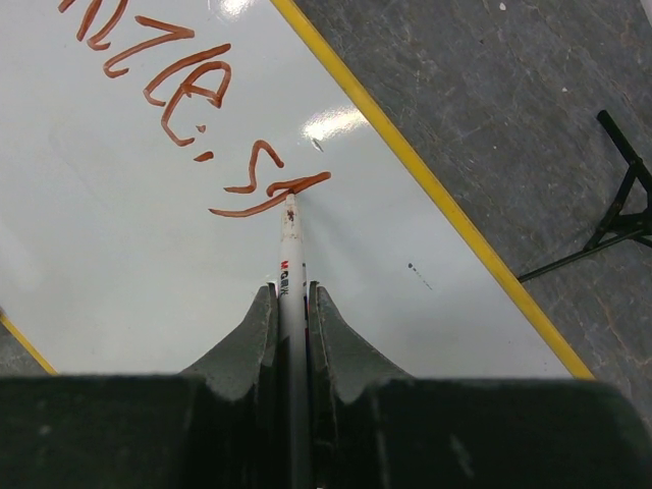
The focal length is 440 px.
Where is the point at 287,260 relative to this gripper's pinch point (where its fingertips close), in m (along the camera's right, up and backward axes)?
(-0.003, 0.012, -0.003)

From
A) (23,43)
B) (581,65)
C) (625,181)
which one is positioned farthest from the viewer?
(581,65)

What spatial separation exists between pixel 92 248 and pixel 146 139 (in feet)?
0.253

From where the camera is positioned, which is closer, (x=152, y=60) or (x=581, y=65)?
(x=152, y=60)

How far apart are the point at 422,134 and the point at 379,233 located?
0.233 meters

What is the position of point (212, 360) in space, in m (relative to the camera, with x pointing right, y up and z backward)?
(-0.022, -0.022, -0.082)

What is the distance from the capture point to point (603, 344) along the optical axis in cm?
42.1

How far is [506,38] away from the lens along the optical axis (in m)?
0.420

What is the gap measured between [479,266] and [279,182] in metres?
0.091

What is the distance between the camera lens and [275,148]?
188mm

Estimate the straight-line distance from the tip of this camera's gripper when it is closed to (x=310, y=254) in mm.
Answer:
54

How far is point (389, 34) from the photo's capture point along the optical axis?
0.394 meters

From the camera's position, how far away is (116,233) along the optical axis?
230 mm

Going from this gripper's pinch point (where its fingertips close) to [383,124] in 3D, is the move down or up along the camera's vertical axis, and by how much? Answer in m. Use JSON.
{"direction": "up", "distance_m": 0.064}

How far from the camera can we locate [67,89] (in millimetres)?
206

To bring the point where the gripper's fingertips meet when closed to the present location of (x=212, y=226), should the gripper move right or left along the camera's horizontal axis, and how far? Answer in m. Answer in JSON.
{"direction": "left", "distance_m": 0.045}

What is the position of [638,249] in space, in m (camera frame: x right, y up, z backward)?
(0.299, -0.004, -0.437)

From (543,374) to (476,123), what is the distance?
0.275 m

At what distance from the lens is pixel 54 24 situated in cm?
19.6

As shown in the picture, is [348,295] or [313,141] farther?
[348,295]

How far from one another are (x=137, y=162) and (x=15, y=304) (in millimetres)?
150

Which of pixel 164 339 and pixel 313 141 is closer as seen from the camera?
pixel 313 141

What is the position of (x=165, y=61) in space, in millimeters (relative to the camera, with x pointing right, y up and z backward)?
(-70, 80, -188)

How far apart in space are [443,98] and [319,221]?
0.263m

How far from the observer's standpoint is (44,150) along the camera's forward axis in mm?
224

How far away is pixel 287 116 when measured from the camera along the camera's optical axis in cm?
18.2

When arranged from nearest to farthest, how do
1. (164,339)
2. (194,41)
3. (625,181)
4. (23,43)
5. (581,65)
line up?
(194,41), (23,43), (164,339), (625,181), (581,65)
